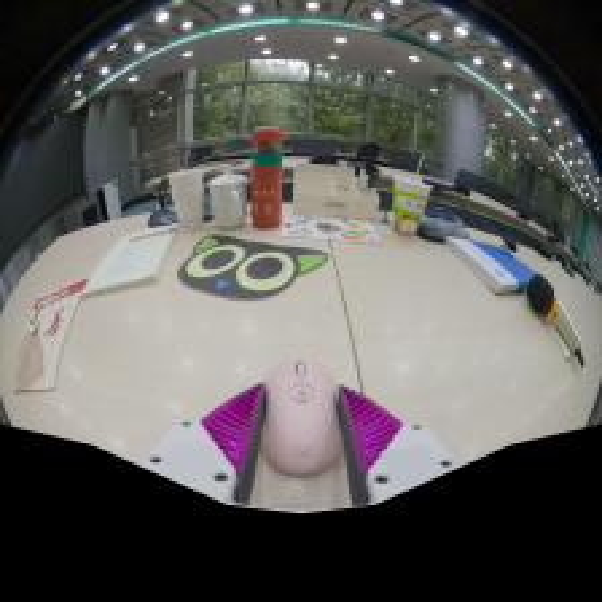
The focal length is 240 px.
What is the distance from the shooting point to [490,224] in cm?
230.3

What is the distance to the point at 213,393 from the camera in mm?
192

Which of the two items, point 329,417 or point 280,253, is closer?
point 329,417

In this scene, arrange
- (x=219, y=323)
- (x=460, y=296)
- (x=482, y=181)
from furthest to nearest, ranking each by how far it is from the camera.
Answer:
(x=482, y=181), (x=460, y=296), (x=219, y=323)

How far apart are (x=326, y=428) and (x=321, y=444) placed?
1.1 cm

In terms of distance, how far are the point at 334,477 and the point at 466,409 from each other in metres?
0.156

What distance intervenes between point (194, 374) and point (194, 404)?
3.3 centimetres

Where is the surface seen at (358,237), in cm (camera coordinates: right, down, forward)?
(11.9, -13.0, 46.8)

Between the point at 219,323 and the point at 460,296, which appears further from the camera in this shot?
the point at 460,296

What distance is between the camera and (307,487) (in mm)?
112

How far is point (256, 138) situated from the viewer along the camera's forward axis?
366 mm

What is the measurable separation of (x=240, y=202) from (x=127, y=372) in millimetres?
372

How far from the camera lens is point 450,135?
8.431 ft

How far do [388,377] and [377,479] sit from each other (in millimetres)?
164

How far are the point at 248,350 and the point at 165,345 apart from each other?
0.325 ft

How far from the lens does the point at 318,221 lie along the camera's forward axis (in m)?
0.525

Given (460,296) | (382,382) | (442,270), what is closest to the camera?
(382,382)

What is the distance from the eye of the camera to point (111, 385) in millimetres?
175

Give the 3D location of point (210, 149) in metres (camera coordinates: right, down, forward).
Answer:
(-1.716, -2.868, 3.535)

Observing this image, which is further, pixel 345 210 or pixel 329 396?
pixel 345 210

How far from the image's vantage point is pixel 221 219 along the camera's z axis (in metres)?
0.461

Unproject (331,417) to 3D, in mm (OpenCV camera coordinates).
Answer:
(19, 75, 136)

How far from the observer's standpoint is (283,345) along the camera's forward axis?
0.243 meters
